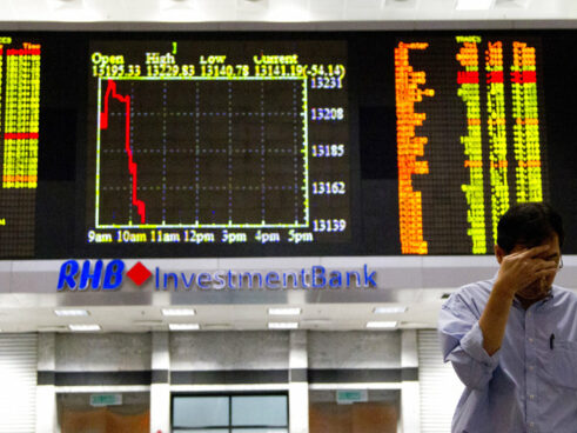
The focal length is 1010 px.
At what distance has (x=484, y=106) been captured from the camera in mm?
11013

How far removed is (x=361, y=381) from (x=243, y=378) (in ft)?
6.95

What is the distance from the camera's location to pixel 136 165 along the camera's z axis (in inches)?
431

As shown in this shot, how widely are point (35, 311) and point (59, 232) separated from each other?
4.23 m

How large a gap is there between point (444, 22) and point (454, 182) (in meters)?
1.86

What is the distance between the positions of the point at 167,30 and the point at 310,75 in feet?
5.63

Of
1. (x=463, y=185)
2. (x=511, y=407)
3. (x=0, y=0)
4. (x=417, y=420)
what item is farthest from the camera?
(x=417, y=420)

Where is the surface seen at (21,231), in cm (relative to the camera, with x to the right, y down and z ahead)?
(-288, 16, 1083)

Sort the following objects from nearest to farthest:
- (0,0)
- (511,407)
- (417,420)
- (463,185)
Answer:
(511,407)
(463,185)
(0,0)
(417,420)

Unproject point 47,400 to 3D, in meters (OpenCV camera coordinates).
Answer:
(-4.27, 3.26, 17.77)

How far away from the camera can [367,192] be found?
10982 millimetres

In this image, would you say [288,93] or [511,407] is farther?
[288,93]

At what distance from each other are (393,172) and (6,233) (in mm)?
4242

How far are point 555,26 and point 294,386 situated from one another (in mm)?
8780

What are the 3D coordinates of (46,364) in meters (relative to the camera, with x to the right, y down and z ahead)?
(-4.31, 2.63, 17.85)

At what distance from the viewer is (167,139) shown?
11.0 metres

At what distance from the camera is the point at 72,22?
11.4m

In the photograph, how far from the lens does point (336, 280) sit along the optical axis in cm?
1098

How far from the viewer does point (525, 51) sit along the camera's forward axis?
36.8ft

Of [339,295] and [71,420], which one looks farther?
[71,420]

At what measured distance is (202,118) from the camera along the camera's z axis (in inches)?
438

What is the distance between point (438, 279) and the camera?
1088 centimetres

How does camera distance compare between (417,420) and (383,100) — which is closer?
(383,100)
